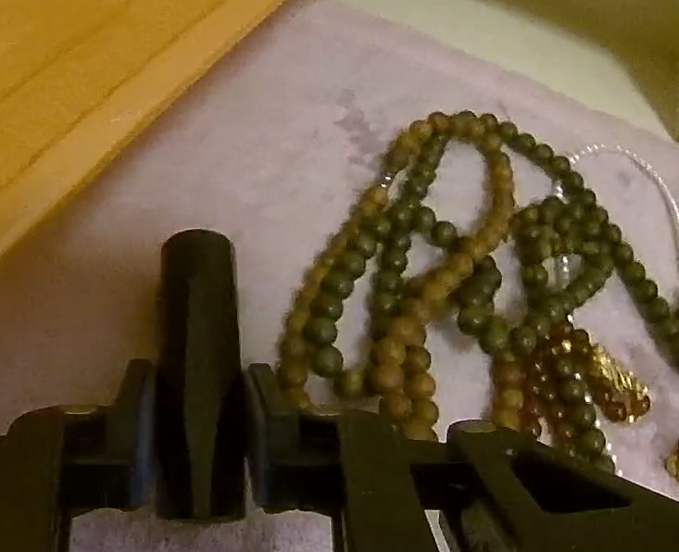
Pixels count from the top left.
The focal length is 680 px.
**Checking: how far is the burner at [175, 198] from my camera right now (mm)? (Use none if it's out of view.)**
none

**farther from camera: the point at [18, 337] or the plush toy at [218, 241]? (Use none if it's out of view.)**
none

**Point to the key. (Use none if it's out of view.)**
none

